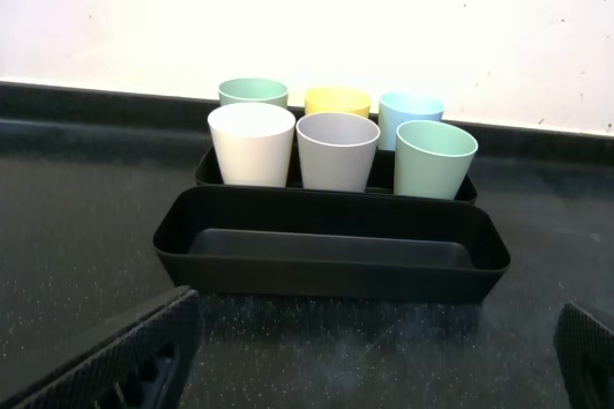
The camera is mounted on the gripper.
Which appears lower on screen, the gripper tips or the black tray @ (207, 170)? the gripper tips
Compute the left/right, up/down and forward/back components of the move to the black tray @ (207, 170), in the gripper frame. 157 mm to the left, 54 mm down, 243 mm forward
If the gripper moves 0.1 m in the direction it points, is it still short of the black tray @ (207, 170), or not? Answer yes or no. yes
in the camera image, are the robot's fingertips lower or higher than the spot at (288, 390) higher
